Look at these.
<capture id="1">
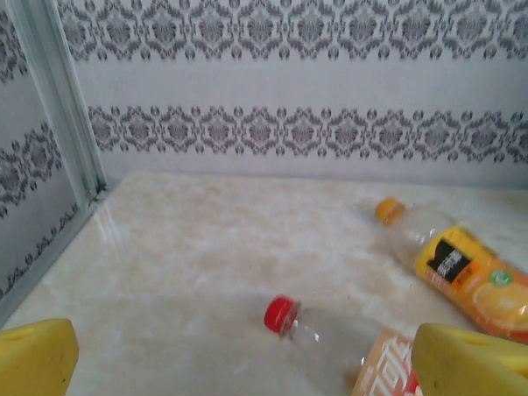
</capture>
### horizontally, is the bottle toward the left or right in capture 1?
right

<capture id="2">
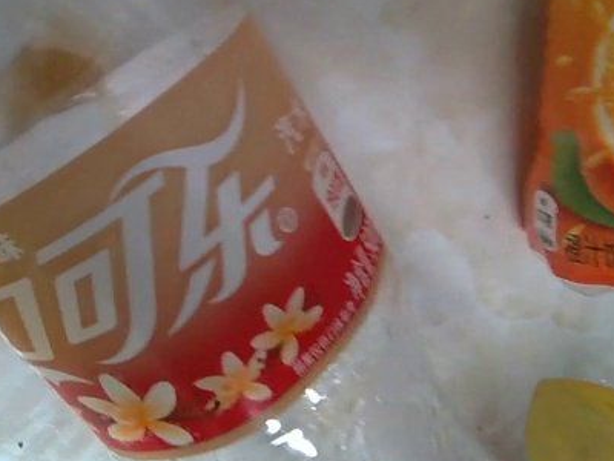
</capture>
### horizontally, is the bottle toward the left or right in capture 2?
left

